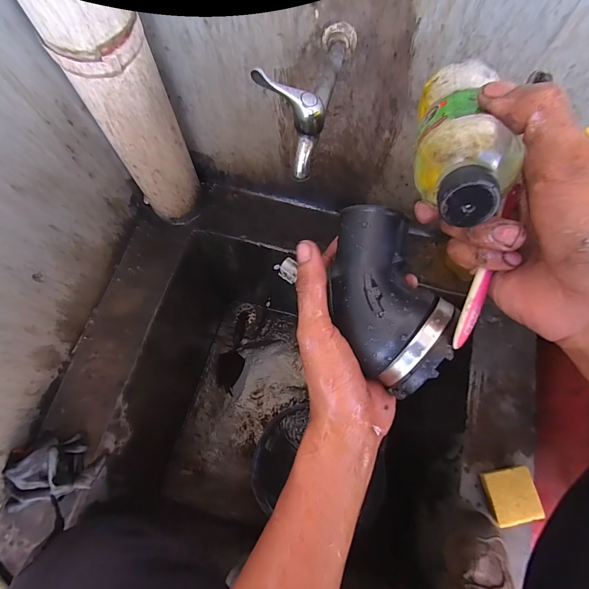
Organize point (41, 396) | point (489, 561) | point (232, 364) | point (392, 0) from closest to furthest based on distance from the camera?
point (392, 0) < point (489, 561) < point (41, 396) < point (232, 364)

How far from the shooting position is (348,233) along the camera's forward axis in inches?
10.41

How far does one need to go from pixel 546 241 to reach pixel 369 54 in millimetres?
358

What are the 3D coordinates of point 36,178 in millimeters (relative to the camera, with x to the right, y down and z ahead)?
(-340, -153, 454)

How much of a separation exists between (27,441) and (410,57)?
78.4 cm

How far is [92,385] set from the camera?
60.8cm

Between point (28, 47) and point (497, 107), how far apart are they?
0.513 metres

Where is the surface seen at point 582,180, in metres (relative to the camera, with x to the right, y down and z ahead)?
(0.133, -0.053, 0.160)

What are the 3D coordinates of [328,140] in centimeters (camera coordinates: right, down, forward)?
(5.6, -25.1, 56.2)

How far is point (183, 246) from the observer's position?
707 mm

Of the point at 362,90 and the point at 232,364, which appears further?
the point at 232,364

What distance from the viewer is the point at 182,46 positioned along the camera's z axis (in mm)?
471

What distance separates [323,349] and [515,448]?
21.75 inches

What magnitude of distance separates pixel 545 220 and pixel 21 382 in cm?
66.8

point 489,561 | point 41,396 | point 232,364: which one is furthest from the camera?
point 232,364

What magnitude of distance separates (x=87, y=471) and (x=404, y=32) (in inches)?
29.41

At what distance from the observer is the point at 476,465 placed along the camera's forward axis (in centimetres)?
58.8

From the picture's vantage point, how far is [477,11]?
1.153 feet

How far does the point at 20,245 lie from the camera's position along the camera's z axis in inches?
17.99

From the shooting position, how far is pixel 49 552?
252 millimetres

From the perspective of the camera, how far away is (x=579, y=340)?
0.600 feet

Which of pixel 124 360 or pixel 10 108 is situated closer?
pixel 10 108

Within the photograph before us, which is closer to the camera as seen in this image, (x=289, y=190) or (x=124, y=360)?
(x=124, y=360)
